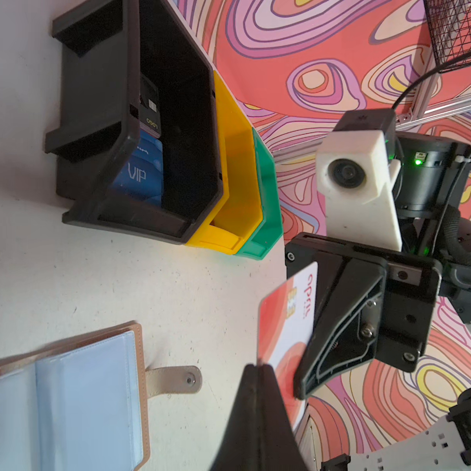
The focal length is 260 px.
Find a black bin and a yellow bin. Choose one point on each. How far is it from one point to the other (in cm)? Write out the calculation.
Black bin: pixel (124, 40), depth ≈ 17.0 cm
Yellow bin: pixel (234, 219), depth ≈ 38.2 cm
Gap in the image plane ≈ 11.4 cm
Depth gap = 38.2 − 17.0 = 21.2 cm
Distance = √(gap in the image plane² + depth gap²) = √(11.4² + 21.2²) = 24.1 cm
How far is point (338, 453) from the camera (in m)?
0.727
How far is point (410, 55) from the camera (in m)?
0.619
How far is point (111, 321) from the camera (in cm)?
21.1
